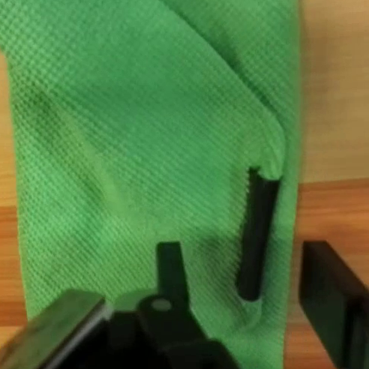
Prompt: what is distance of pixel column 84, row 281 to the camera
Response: roughly 8.1 inches

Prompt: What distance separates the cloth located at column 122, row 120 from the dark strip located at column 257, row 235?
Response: roughly 2.4 inches

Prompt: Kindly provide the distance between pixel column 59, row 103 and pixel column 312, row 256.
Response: roughly 3.7 inches

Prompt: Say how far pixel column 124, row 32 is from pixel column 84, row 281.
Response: roughly 3.6 inches

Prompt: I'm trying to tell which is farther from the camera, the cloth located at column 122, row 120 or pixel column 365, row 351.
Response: the cloth located at column 122, row 120

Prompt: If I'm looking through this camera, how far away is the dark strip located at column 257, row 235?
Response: roughly 7.6 inches

